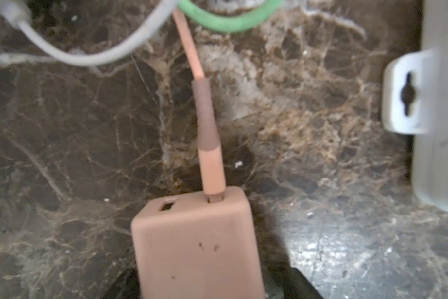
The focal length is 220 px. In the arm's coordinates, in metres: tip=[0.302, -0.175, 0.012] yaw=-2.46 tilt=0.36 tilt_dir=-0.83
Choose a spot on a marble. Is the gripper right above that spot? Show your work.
Marble: pixel (34, 164)
Spot straight below the gripper: (207, 277)
Offset right in the picture ≈ -0.073 m
Offset up in the picture ≈ 0.048 m
Picture right, in the arm's axes = (cos(yaw), sin(yaw)) = (cos(-2.46), sin(-2.46)) = (-0.777, -0.630)
Picture up, in the arm's axes = (-sin(yaw), cos(yaw)) = (0.630, -0.777)
Move = offset right · picture right + offset up · picture up = -0.073 · (-0.777, -0.630) + 0.048 · (0.630, -0.777) = (0.087, 0.009) m
New position = tip + move = (0.302, -0.175) + (0.087, 0.009) = (0.389, -0.166) m
Length of the move = √(0.087² + 0.009²) = 0.087 m
Lined up (within 0.02 m)? 0.087 ≥ 0.02, so no
